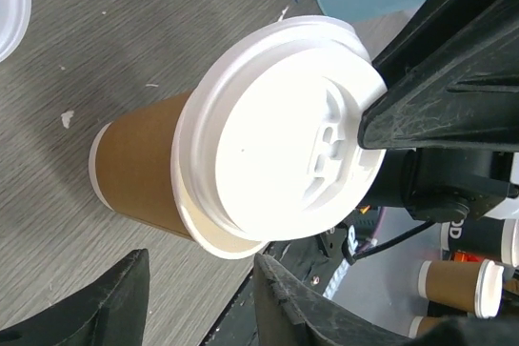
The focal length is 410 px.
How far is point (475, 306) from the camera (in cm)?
60.2
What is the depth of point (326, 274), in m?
0.446
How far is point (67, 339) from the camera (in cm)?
6.9
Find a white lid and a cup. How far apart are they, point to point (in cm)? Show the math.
White lid: at (278, 168), depth ≈ 15.4 cm
Cup: at (463, 285), depth ≈ 61.6 cm
Difference in the image plane ≈ 38.4 cm
Depth difference = 61.6 - 15.4 = 46.2 cm
Total distance = sqrt(difference in the image plane^2 + depth difference^2) = sqrt(38.4^2 + 46.2^2) = 60.1 cm
